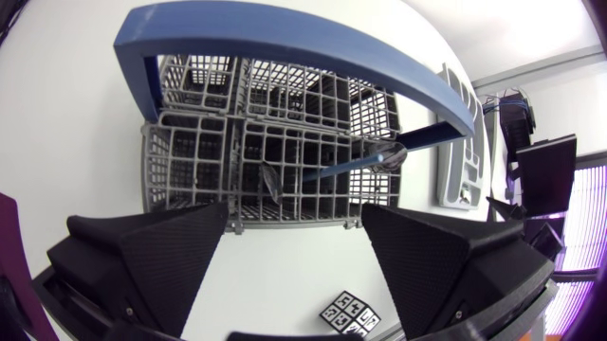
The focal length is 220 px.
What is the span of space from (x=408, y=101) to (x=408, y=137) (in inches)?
10.79

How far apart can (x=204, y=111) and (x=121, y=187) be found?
0.170 meters

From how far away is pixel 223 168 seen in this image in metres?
0.142

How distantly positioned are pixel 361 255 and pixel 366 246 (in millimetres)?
16

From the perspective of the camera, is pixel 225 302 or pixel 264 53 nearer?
pixel 264 53

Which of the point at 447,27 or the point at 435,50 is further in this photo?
the point at 447,27

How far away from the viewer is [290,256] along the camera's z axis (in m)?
0.266

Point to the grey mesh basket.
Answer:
[198,155]

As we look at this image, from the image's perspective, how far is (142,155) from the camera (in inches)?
4.44

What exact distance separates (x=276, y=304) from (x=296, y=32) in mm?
315

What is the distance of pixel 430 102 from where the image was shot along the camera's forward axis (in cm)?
7.8

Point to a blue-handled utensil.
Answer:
(338, 170)

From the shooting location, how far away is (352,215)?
0.173 m

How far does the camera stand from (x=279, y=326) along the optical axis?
244 millimetres

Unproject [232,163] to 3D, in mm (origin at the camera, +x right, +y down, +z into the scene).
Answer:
(-42, 6, 143)

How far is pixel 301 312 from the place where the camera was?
0.260 metres

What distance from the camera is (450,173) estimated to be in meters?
0.433

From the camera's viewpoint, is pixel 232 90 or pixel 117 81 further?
pixel 117 81

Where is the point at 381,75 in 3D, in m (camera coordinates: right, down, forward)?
(0.029, -0.026, 0.063)
